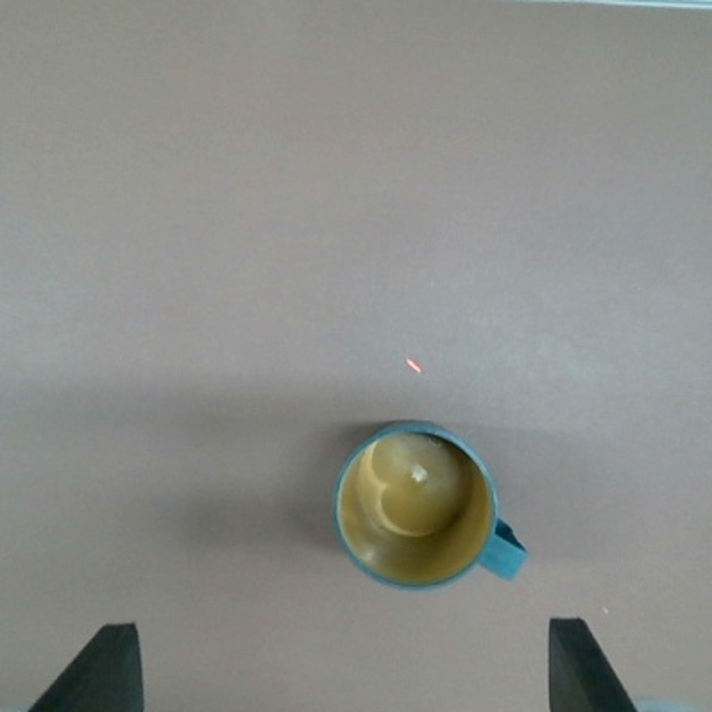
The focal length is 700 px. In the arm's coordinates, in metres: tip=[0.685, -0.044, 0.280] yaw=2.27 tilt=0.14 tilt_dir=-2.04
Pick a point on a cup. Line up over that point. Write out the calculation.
Cup: at (415, 498)
Where the gripper would land: (394, 483)
Gap right in the picture ≈ 0.014 m
Gap up in the picture ≈ -0.009 m
Picture right, in the arm's axes = (cos(yaw), sin(yaw)) = (cos(2.27), sin(2.27)) = (-0.644, 0.765)
Picture up, in the arm's axes = (-sin(yaw), cos(yaw)) = (-0.765, -0.644)
Move = gap right × picture right + gap up × picture up = 0.014 × (-0.644, 0.765) + (-0.009) × (-0.765, -0.644) = (-0.002, 0.017) m
Target = tip + move = (0.685, -0.044) + (-0.002, 0.017) = (0.683, -0.027) m
Length of the move = √((-0.002)² + 0.017²) = 0.017 m
Lined up before the move (within 0.02 m)? 0.017 < 0.02, so yes
